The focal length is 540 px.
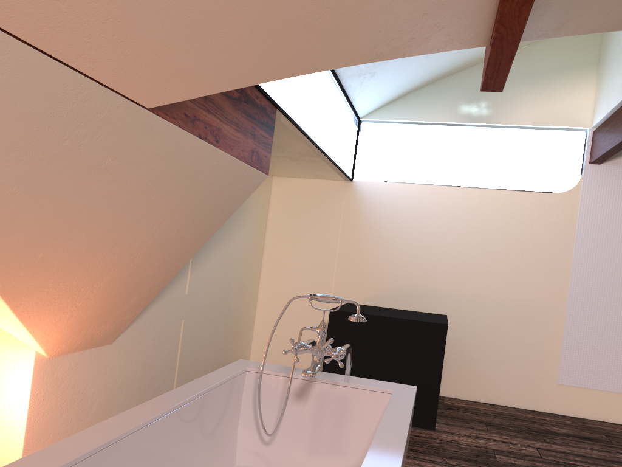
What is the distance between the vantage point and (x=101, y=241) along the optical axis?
2.06 metres

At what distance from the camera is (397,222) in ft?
16.6

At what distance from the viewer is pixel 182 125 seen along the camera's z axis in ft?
6.20

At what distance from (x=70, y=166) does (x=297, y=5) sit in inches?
31.6

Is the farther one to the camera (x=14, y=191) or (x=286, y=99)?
(x=286, y=99)

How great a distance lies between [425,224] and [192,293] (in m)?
2.28

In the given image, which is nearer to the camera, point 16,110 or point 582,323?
point 16,110

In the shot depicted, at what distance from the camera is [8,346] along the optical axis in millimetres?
2477

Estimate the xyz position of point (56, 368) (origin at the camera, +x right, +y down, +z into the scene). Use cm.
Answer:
(-123, 55, 260)

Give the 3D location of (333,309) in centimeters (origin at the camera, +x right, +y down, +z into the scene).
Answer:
(17, 41, 411)

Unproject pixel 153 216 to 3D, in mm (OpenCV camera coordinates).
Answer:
(-648, -157, 2214)

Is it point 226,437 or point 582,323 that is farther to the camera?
point 582,323

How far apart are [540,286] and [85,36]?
174 inches

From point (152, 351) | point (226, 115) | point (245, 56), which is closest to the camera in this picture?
point (245, 56)

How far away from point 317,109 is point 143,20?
2630mm

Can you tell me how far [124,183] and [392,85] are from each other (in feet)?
11.2

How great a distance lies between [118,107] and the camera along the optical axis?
156 cm

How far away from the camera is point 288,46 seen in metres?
1.65

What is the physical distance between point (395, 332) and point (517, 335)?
4.90 feet

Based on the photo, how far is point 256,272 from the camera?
5244 millimetres

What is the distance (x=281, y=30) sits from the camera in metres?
1.55

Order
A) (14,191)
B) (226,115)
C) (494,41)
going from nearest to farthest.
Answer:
1. (14,191)
2. (494,41)
3. (226,115)

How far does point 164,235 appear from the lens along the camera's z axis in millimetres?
2435
